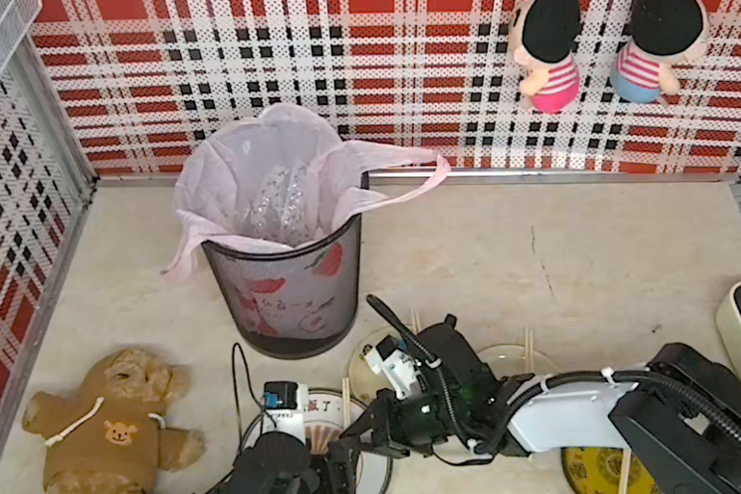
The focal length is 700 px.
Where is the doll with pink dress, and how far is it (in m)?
(547, 64), 0.988 m
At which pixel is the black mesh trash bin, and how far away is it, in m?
(301, 301), 0.893 m
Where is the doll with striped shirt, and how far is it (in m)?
(643, 71), 1.006 m
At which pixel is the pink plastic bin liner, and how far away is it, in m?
(274, 179), 0.982 m
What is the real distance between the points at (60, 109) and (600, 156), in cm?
92.7
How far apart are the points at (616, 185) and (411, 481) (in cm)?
66.0
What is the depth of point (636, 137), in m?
1.238
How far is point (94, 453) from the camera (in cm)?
85.6
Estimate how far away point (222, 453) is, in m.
0.929
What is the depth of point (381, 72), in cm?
113.9
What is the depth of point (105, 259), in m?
1.146
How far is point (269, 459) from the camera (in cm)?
66.0
